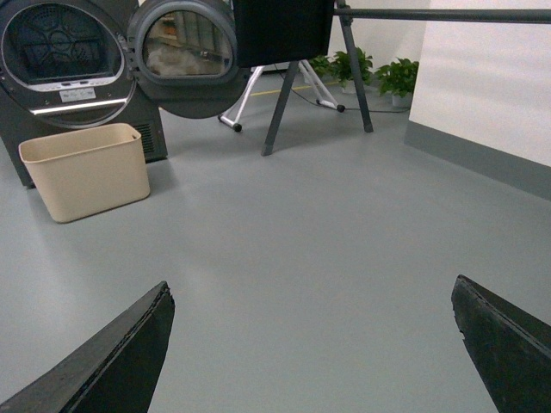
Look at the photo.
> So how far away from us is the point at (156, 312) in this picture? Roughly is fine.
87 mm.
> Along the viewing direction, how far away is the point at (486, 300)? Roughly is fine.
86 mm.
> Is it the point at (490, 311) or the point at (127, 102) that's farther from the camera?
The point at (127, 102).
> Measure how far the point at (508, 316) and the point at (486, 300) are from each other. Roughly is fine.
7 mm.
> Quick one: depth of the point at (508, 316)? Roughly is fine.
80 mm.
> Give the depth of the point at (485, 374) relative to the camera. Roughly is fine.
86 mm.
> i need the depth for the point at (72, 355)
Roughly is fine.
69 mm.
